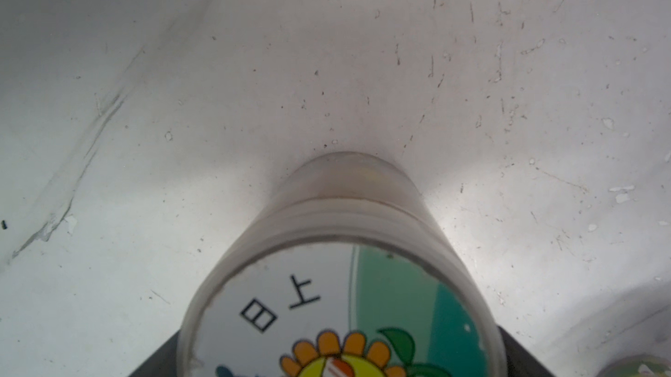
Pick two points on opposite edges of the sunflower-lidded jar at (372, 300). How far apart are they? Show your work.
Actual size ≈ 7.0 cm
Endpoints: (192, 300), (483, 300)
Size in the image = 483 - 192 = 291 px
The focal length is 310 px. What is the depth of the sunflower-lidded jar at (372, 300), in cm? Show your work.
Depth = focal length * actual size / size in the image = 310 * 7.0 / 291 = 7.5 cm
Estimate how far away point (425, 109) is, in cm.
14.6
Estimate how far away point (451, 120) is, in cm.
14.7
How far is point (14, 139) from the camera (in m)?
0.16
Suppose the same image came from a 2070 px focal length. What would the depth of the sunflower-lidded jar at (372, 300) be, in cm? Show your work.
Depth = focal length * actual size / size in the image = 2070 * 7.0 / 291 = 49.8 cm
